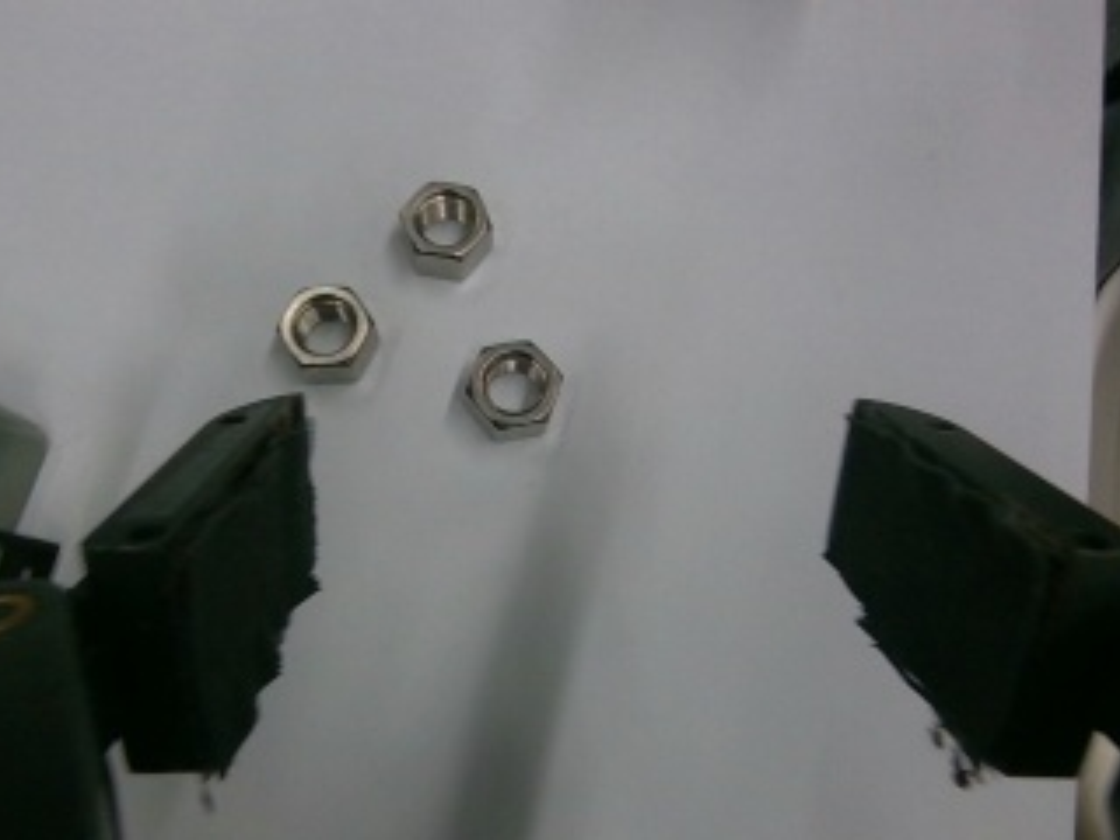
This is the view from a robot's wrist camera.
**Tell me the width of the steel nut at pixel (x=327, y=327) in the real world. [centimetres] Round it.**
about 2 cm

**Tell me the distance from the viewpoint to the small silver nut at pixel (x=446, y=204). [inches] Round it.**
about 8 in

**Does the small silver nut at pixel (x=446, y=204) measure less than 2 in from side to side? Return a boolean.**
true

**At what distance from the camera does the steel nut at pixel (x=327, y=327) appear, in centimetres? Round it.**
about 19 cm

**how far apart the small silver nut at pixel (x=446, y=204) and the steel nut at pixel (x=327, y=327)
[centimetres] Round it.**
about 4 cm

